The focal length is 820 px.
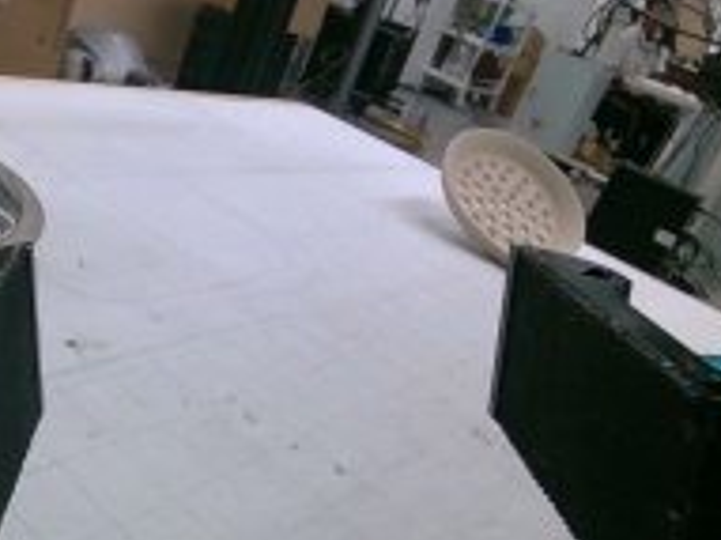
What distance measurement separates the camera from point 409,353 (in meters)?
0.347

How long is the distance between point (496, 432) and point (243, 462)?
11.6 cm

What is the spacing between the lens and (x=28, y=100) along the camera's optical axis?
1.477 ft

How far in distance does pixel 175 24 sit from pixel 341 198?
300.2cm

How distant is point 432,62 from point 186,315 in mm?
4542

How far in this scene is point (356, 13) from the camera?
139.16 inches

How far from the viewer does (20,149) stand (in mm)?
376

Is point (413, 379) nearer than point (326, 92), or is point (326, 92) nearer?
point (413, 379)

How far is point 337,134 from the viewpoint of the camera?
27.23 inches

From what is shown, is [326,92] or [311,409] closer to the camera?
[311,409]

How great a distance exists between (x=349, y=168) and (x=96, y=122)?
0.649 feet

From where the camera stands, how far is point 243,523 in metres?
0.206

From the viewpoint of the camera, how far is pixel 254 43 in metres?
1.491

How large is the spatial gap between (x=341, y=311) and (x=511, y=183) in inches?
9.39

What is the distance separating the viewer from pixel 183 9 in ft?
10.717

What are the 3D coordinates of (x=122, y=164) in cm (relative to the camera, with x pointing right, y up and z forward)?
(-12.3, 5.5, 41.2)

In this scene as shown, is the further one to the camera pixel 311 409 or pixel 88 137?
pixel 88 137

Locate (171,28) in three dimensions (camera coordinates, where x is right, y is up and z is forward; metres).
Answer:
(-0.768, 0.988, 3.260)

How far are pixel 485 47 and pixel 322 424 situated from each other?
4.638 m

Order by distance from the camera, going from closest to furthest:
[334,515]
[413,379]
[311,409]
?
[334,515] → [311,409] → [413,379]

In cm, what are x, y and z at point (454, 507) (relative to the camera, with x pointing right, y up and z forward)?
(2.7, -7.1, 25.7)

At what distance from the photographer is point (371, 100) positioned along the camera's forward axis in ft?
12.216

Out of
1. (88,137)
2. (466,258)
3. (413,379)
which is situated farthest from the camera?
(466,258)
